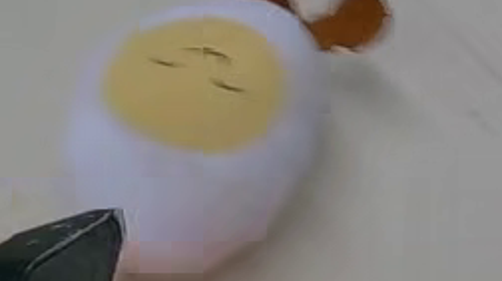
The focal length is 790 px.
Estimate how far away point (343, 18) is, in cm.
25.6
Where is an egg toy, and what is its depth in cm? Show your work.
Pixel: (196, 120)
Opposite edges: (102, 53), (312, 164)
Span in pixels = √((312 − 102)² + (164 − 53)²) = 238 px
Actual span ≈ 6.5 cm
Depth = focal length × actual span ÷ span in pixels = 790 × 6.5 ÷ 238 = 21.6 cm
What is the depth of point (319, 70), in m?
0.23
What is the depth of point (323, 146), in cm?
25.6
